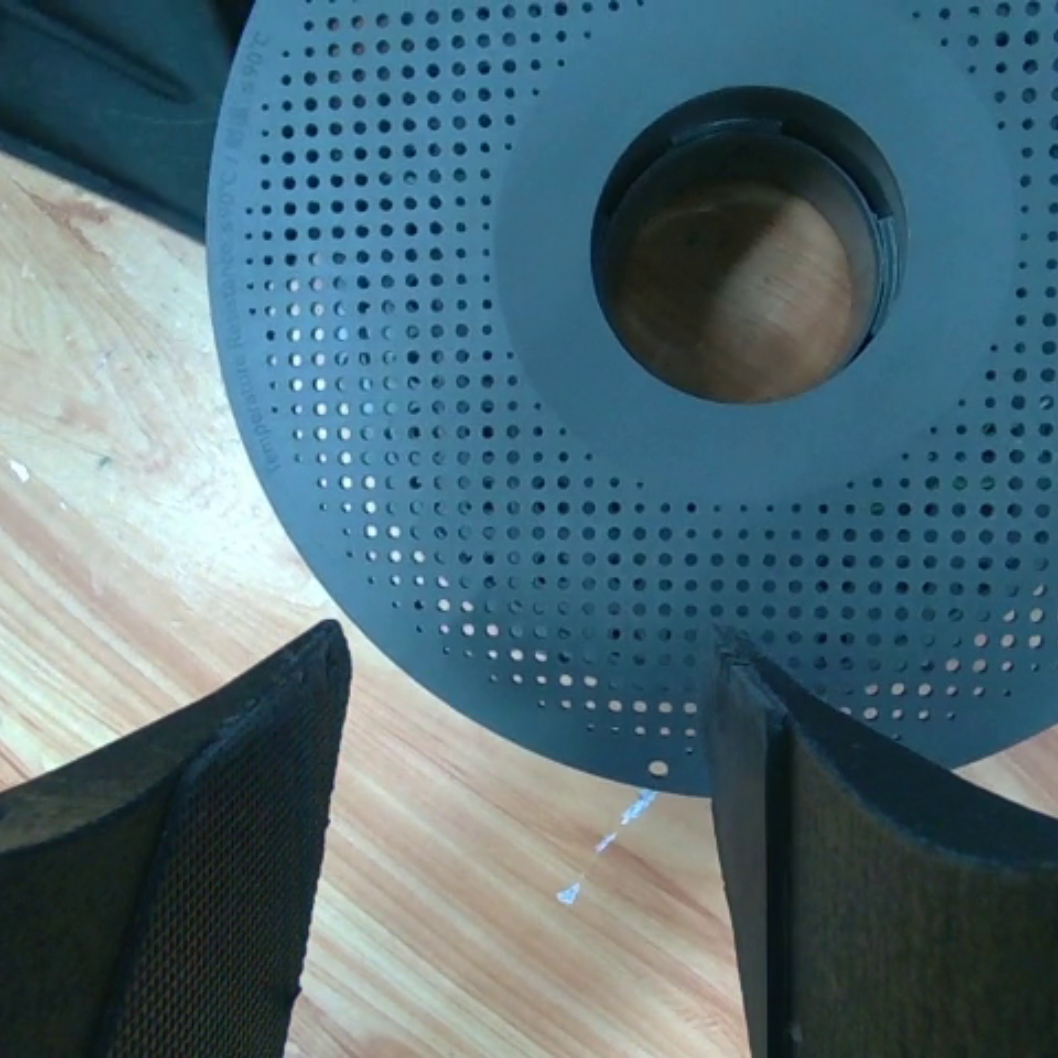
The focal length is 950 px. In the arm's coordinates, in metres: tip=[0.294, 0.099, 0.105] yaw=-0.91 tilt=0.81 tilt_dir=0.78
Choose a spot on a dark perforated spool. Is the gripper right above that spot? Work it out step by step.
Dark perforated spool: at (966, 523)
Where the gripper would land: (549, 620)
Offset right in the image ≈ 0.073 m
Offset up in the image ≈ 0.018 m
Image right, in the arm's axes = (cos(yaw), sin(yaw)) = (cos(-0.91), sin(-0.91)) = (0.614, -0.790)
Image up, in the arm's axes = (-sin(yaw), cos(yaw)) = (0.790, 0.614)
Move = offset right × image right + offset up × image up = 0.073 × (0.614, -0.790) + 0.018 × (0.790, 0.614) = (0.059, -0.047) m
New position = tip + move = (0.294, 0.099) + (0.059, -0.047) = (0.353, 0.052) m
Length of the move = √(0.059² + (-0.047)²) = 0.075 m
Lined up (within 0.02 m)? 0.075 ≥ 0.02, so no
